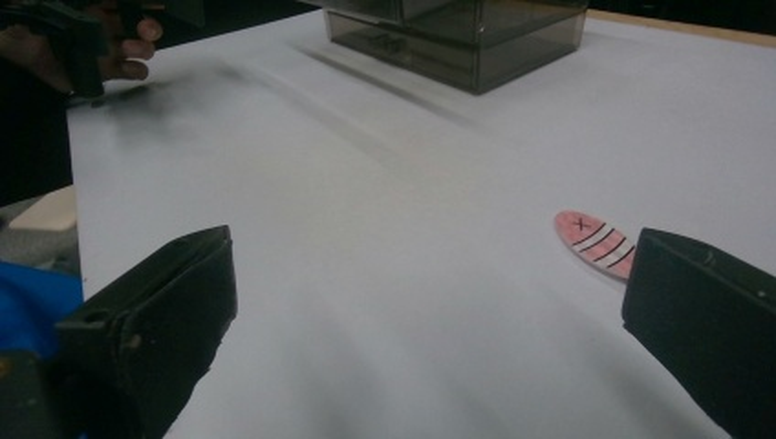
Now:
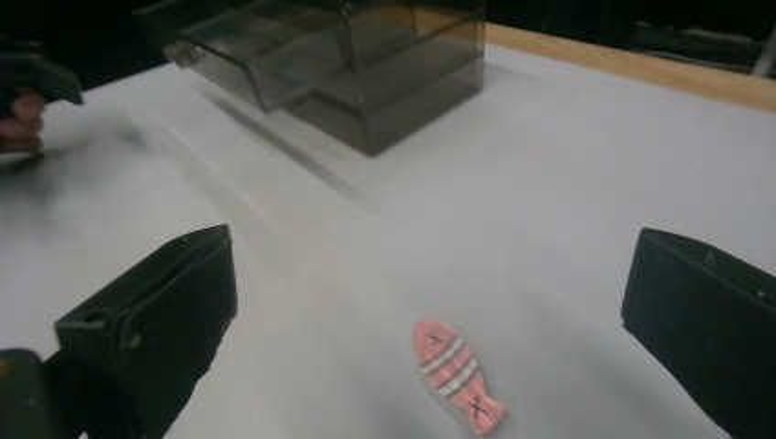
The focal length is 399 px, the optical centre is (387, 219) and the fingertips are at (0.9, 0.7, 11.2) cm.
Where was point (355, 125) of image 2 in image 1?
[465, 62]
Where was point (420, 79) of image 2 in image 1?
[530, 25]
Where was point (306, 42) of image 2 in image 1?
out of view
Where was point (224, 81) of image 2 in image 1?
[354, 5]
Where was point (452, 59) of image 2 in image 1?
[559, 12]
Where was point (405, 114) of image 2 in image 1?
[512, 57]
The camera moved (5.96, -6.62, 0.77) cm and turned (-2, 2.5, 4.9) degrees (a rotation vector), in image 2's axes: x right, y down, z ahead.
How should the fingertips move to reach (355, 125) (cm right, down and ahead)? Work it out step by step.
In image 1: (465, 62)
Lens distortion: small
Corrected for the turn = (465, 62) rotated by (2, -2.5, -4.9) degrees = (434, 41)
Shift in y = 41 - 125 = -84 px
Pixels from centre = 41 - 219 = -178 px
Depth = (focal length * move down - pixels from centre * move ahead) / shift = (399 * (-6.62) - (-178) * 0.77) / (-84) = (-2641.38 - (-137.06)) / (-84) = -2504.32 / (-84) = 29.8 cm
Right of the camera = (x - centre x) * depth / focal length = (355 - 387) * 29.8 / 399 = -2.4 cm
Down from the camera = (y - centre y) * depth / focal length = (125 - 219) * 29.8 / 399 = -7.0 cm
From the fingertips = (right, down, depth) - fingertips = (-2.4, -7.0, 29.8) - (0.9, 0.7, 11.2) = (-3.3, -7.7, 18.6) cm
Between the fingers? no
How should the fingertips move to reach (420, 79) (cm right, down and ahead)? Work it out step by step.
In image 1: (530, 25)
Lens distortion: small
Corrected for the turn = (530, 25) rotated by (2, -2.5, -4.9) degrees = (495, -1)
Shift in y = -1 - 79 = -80 px
Pixels from centre = -1 - 219 = -220 px
Depth = (focal length * move down - pixels from centre * move ahead) / shift = (399 * (-6.62) - (-220) * 0.77) / (-80) = (-2641.38 - (-169.4)) / (-80) = -2471.98 / (-80) = 30.9 cm
Right of the camera = (x - centre x) * depth / focal length = (420 - 387) * 30.9 / 399 = 2.6 cm
Down from the camera = (y - centre y) * depth / focal length = (79 - 219) * 30.9 / 399 = -10.8 cm
From the fingertips = (right, down, depth) - fingertips = (2.6, -10.8, 30.9) - (0.9, 0.7, 11.2) = (1.7, -11.5, 19.7) cm
Between the fingers? no
